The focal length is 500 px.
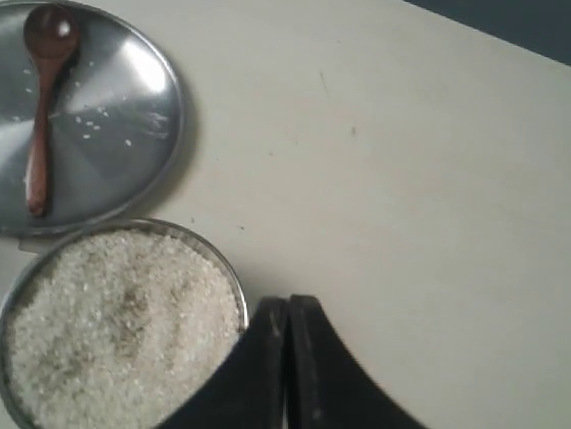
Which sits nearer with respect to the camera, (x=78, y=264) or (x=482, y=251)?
(x=78, y=264)

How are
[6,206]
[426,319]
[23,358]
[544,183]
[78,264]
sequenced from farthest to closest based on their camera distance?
[544,183] → [426,319] → [6,206] → [78,264] → [23,358]

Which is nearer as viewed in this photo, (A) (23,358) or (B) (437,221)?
(A) (23,358)

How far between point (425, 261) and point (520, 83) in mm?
240

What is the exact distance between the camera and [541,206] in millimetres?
475

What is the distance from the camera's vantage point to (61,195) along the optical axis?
1.213ft

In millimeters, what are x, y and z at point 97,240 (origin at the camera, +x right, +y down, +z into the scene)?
(-115, 16, 310)

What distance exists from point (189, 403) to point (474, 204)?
42.8 centimetres

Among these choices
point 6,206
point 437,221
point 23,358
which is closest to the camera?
point 23,358

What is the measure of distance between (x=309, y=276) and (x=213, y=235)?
82mm

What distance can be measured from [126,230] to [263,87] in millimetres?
197

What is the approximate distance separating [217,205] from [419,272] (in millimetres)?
177

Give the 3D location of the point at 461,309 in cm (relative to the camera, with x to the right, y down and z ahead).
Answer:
(14.6, 7.8, 41.8)

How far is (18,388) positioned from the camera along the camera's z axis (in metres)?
0.274

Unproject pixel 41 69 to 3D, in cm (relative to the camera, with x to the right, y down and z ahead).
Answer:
(-18.8, -11.1, 38.9)

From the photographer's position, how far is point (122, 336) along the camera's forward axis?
30.6 centimetres

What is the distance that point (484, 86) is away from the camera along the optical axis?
512mm

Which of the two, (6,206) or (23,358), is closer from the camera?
(23,358)

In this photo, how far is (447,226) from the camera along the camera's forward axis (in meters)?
0.443

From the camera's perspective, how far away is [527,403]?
0.402m

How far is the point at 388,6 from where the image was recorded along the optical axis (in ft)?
1.702

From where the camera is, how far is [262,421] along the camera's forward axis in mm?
69

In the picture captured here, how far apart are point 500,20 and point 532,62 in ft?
0.389
